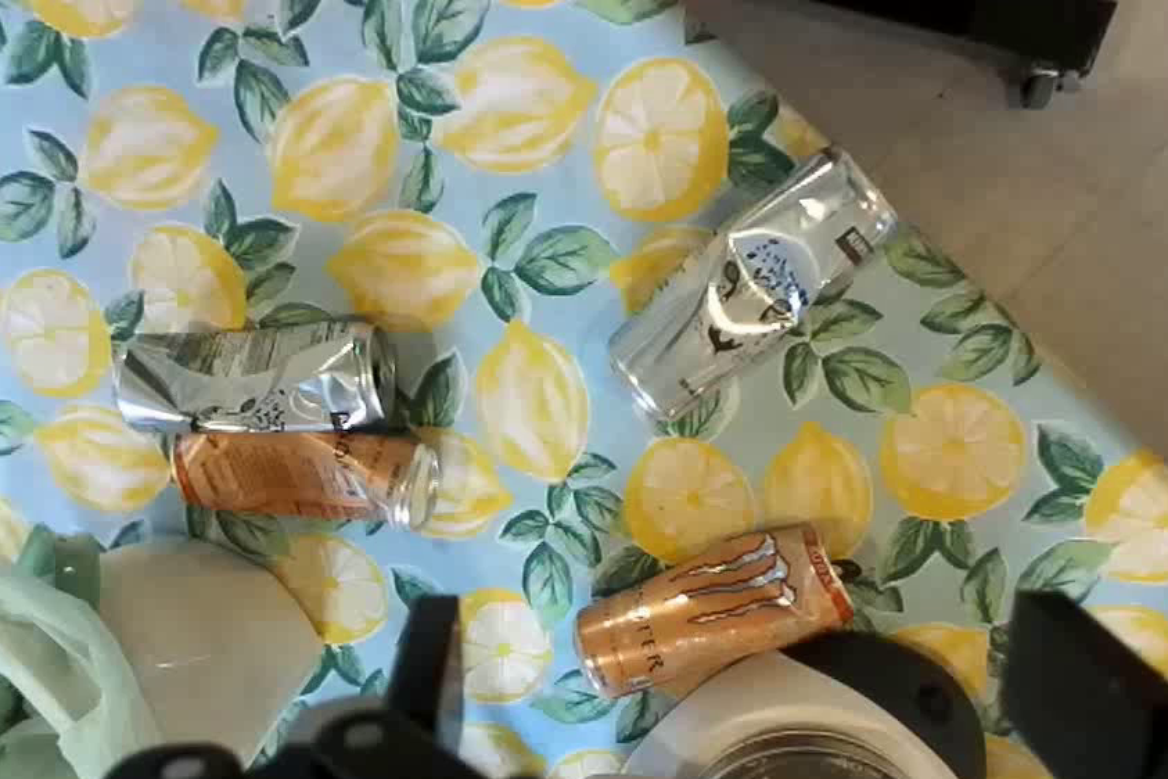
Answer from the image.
Looking at the silver can at column 750, row 283, how wide is it?
[A] 6.2 cm [B] 9.3 cm
A
Longest side of the silver can at column 750, row 283 — how long?
[A] 4.1 cm [B] 15.1 cm [C] 7.9 cm [D] 2.1 cm
B
Looking at this photo, what's the depth of the silver can at column 750, row 283?
[A] 96.4 cm [B] 49.8 cm
B
Checking: how far is the orange can at column 301, row 476 from my camera right now?
[A] 43.0 cm [B] 84.8 cm [C] 60.4 cm
C
